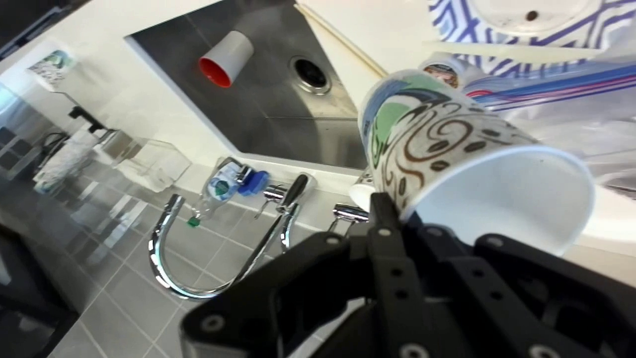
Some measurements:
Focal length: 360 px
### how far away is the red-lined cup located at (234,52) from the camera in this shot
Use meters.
It's about 0.860 meters away.

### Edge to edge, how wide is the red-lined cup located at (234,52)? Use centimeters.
Close to 8.1 centimeters.

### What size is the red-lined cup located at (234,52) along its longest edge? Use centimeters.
It comes to about 13.8 centimeters.

